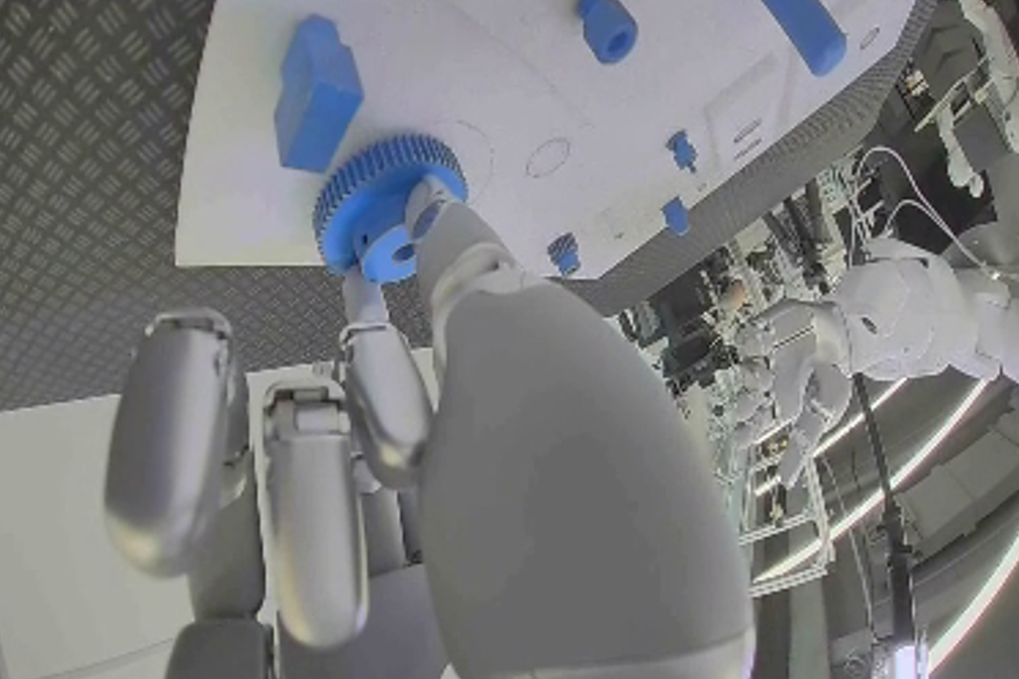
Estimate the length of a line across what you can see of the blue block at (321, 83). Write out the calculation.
Physical size ~ 3.0 cm
Edges: (308, 171), (331, 22)
Apparent size = sqrt((331 - 308)**2 + (171 - 22)**2) = 151 px
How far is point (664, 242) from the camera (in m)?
0.399
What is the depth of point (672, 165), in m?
0.226
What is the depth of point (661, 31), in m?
0.107
